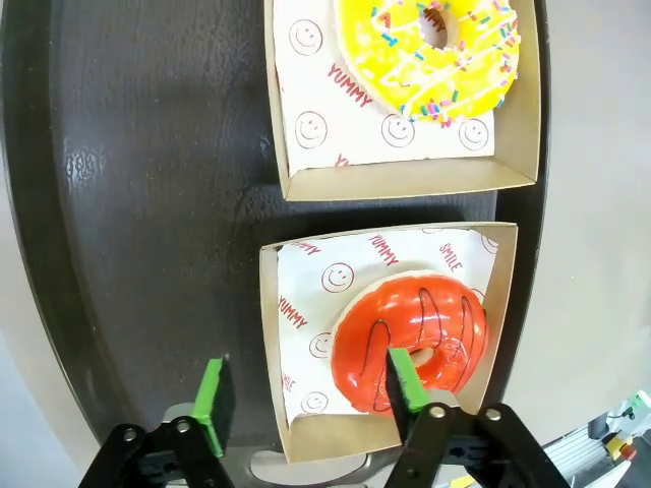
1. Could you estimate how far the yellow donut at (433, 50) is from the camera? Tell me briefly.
Approximately 13.9 cm.
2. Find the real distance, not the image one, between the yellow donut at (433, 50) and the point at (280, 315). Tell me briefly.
Close to 15.6 cm.
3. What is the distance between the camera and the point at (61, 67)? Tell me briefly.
About 14.3 cm.
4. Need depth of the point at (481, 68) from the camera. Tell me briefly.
It's about 14.0 cm away.
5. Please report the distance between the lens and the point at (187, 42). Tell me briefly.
About 15.3 cm.
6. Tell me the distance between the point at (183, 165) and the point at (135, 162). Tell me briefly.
About 2.6 cm apart.
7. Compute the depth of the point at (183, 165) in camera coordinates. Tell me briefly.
Looks like 17.3 cm.
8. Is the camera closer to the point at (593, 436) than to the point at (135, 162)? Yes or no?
no
